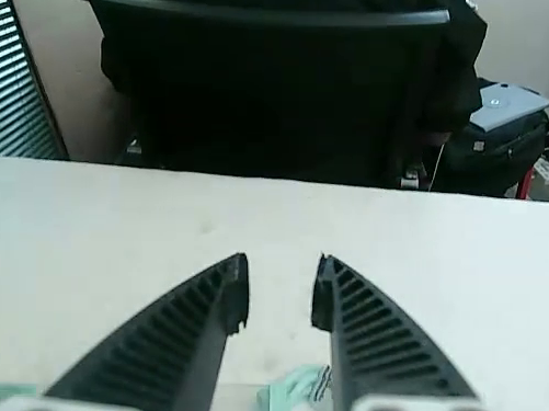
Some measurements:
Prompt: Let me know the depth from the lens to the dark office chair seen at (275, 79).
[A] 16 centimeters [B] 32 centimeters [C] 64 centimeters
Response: [C]

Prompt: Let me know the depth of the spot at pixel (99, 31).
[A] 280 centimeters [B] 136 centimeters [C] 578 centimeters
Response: [B]

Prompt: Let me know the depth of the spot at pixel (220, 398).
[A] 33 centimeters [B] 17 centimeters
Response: [A]

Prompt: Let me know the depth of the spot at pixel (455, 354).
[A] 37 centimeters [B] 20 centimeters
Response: [A]

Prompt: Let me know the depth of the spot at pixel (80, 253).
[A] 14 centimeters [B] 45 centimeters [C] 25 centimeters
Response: [B]

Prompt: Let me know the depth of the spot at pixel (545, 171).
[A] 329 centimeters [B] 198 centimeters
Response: [B]

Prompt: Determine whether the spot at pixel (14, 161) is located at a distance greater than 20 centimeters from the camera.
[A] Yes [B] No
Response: [A]

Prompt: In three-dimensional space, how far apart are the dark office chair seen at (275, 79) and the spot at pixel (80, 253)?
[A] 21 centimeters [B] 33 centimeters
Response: [B]

